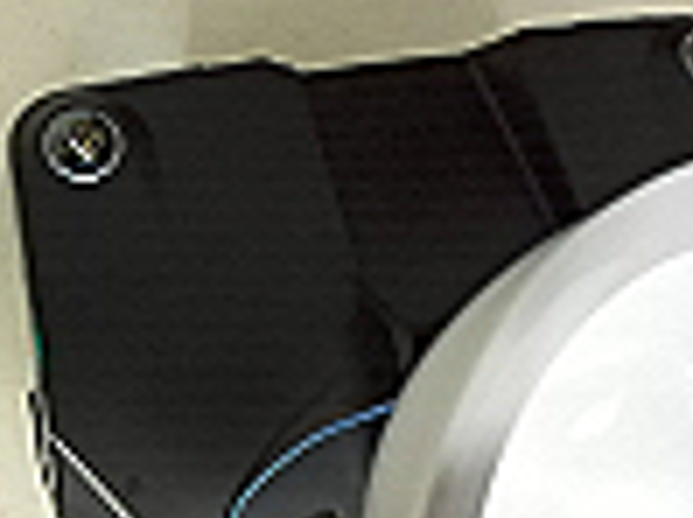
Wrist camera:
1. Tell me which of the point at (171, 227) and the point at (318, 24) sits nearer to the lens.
the point at (171, 227)
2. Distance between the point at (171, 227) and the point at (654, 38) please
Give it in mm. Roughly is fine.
roughly 461mm
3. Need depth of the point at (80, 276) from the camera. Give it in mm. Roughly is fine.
roughly 408mm
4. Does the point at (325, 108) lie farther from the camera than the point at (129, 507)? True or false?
true
